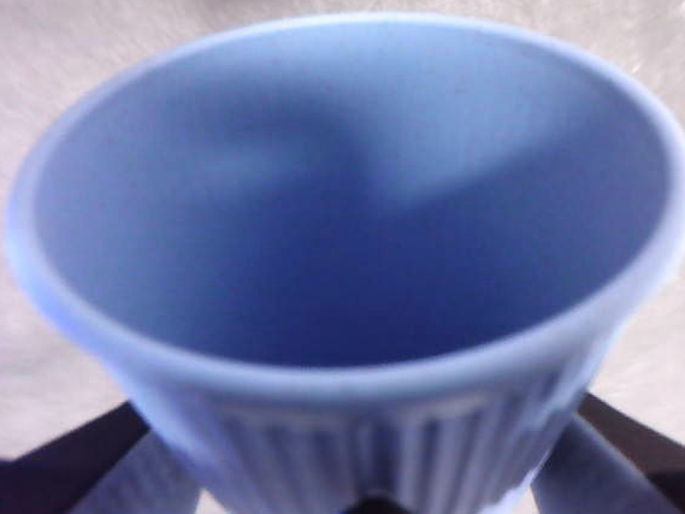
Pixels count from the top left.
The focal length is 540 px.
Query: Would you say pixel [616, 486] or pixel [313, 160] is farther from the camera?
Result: Pixel [313, 160] is the farther one.
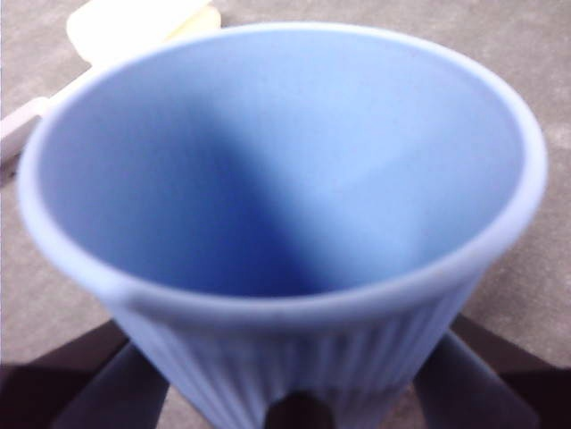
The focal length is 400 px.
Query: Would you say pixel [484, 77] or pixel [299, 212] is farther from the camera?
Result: Pixel [299, 212] is the farther one.
